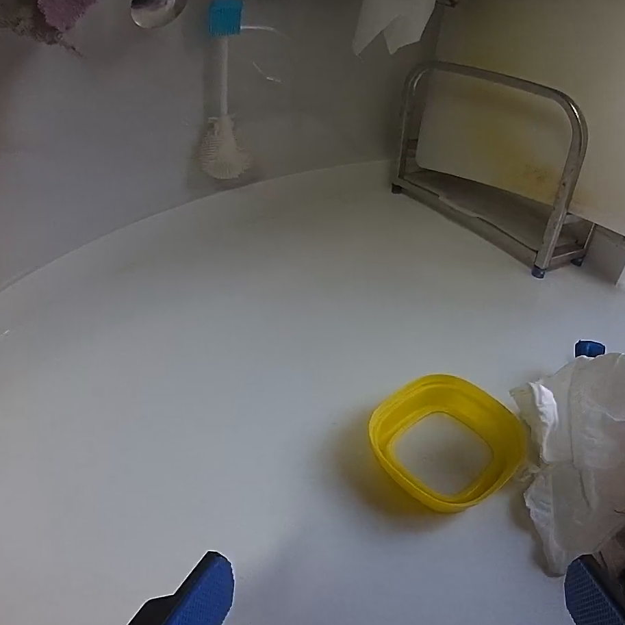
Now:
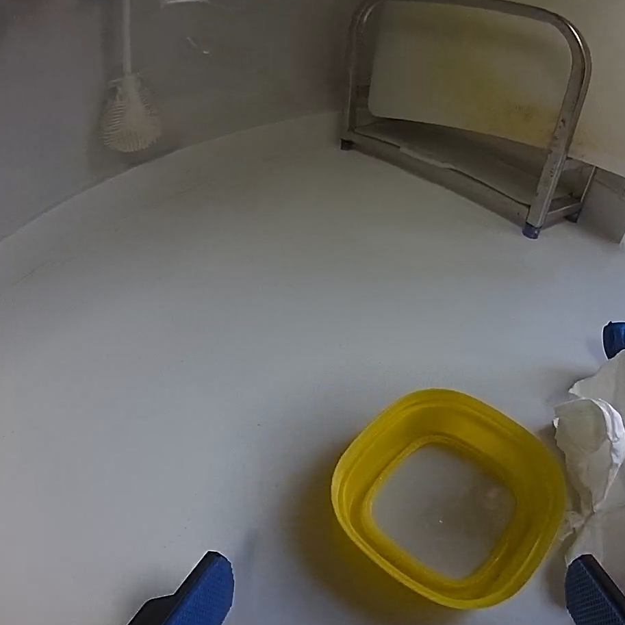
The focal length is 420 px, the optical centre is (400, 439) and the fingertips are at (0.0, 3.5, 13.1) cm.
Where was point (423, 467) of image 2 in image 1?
[431, 426]
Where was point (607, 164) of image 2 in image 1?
[597, 218]
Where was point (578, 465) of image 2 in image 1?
[534, 430]
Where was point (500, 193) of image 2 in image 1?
[515, 240]
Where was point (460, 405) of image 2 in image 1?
[460, 387]
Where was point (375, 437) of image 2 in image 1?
[398, 402]
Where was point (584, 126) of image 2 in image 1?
[581, 187]
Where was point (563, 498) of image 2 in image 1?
[524, 452]
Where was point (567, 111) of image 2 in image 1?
[568, 175]
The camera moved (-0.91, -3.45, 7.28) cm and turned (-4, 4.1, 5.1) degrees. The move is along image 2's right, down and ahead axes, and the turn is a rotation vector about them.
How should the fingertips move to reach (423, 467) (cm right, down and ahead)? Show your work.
Match in image 1: (431, 426)
Lens distortion: small
Corrected for the turn = (431, 426) rotated by (4, -4.1, -5.1) degrees = (398, 395)
Parallax in y = 395 - 467 = -72 px
Pixels from centre = 395 - 439 = -44 px
Depth = (focal length * move down - pixels from centre * move ahead) / parallax = (420 * (-3.45) - (-44) * 7.28) / (-72) = (-1449 - (-320.32)) / (-72) = -1128.68 / (-72) = 15.7 cm
Right of the camera = (x - centre x) * depth / focal length = (423 - 400) * 15.7 / 420 = 0.9 cm
Down from the camera = (y - centre y) * depth / focal length = (467 - 439) * 15.7 / 420 = 1.0 cm
From the fingertips = (right, down, depth) - fingertips = (0.9, 1.0, 15.7) - (0.0, 3.5, 13.1) = (0.9, -2.5, 2.6) cm
Would closing now pinch that exact spot? no
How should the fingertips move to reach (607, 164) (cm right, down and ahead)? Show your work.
Match in image 1: (597, 218)
Lens distortion: too large to triangulate
Depth ~ 19.8 cm
Right of the camera ~ 13.0 cm
Down from the camera ~ -17.3 cm
From the fingertips = (right, down, depth) - fingertips = (13.0, -17.3, 19.8) - (0.0, 3.5, 13.1) = (13.0, -20.8, 6.7) cm
Would closing now pinch that exact spot? no
